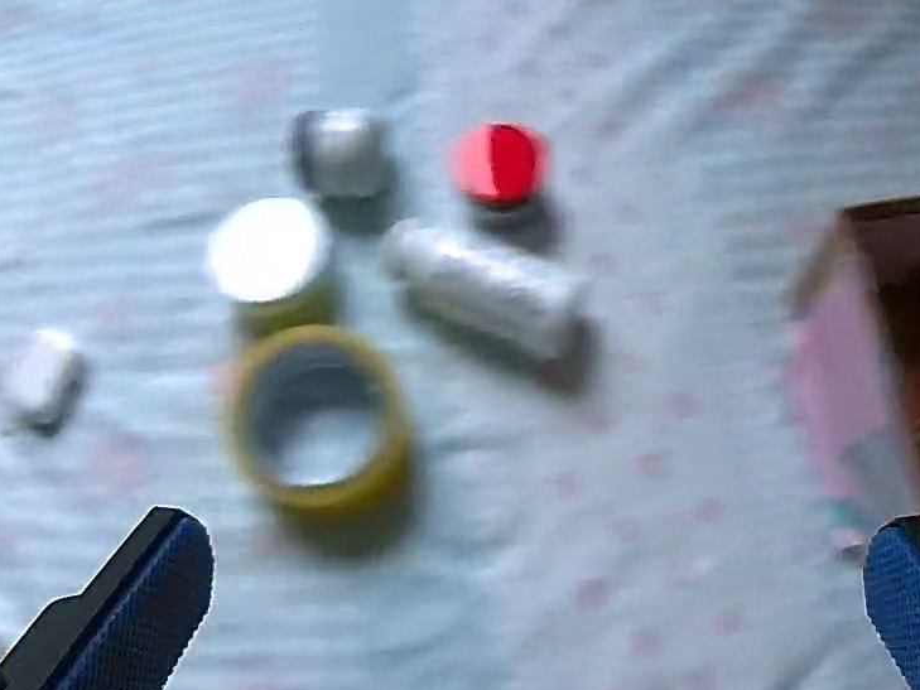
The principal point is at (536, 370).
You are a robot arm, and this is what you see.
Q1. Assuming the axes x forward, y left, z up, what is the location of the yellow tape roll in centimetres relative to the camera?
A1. (42.1, 12.6, -5.7)

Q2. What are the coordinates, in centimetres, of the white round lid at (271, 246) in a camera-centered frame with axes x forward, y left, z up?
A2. (42.0, 15.1, 3.5)

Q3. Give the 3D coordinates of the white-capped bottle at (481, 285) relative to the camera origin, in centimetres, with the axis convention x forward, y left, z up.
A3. (41.1, 3.1, 1.2)

